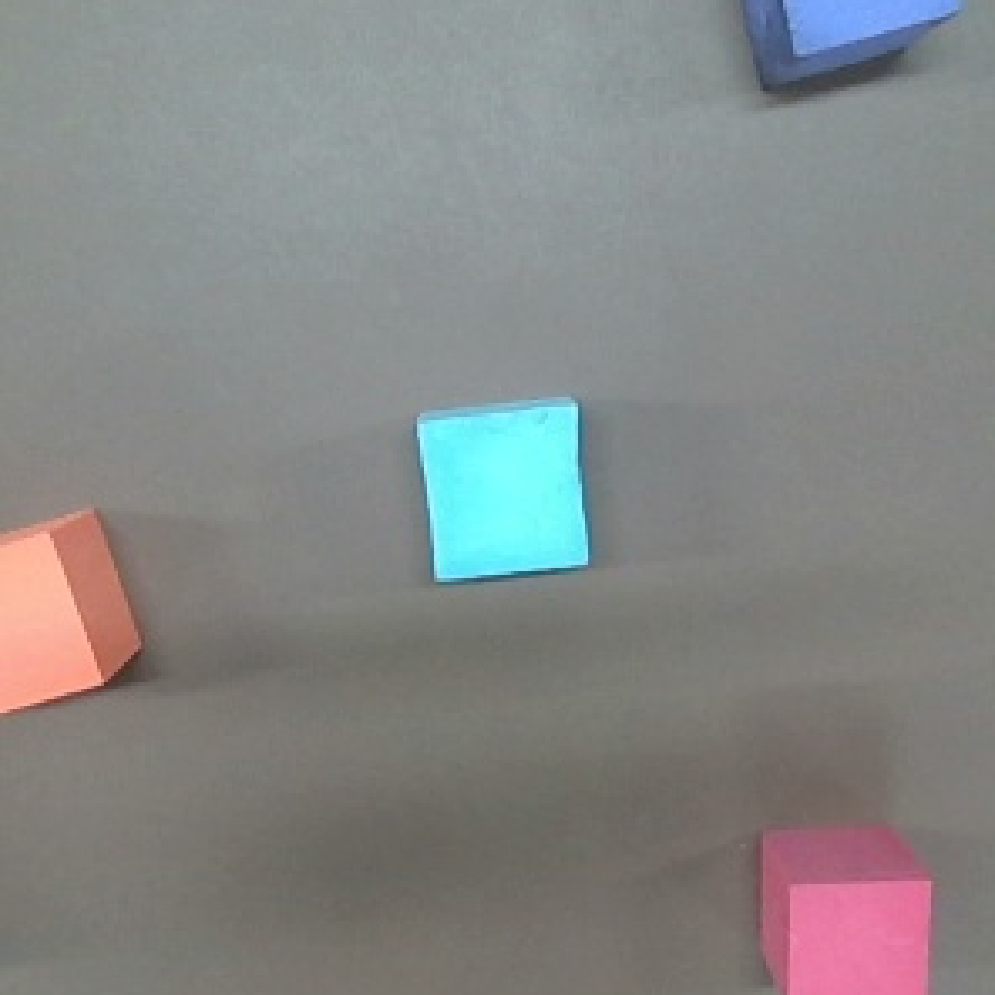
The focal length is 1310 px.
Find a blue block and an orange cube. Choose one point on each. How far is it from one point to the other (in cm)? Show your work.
Blue block: pixel (502, 462), depth ≈ 47.8 cm
Orange cube: pixel (25, 613), depth ≈ 49.2 cm
Gap across the image ≈ 18.9 cm
Depth gap = 49.2 - 47.8 = 1.4 cm
Total distance = √(gap across the image² + depth gap²) = √(18.9² + 1.4²) = 19.0 cm
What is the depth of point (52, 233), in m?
0.51
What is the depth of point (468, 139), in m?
0.51
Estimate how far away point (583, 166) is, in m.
0.51
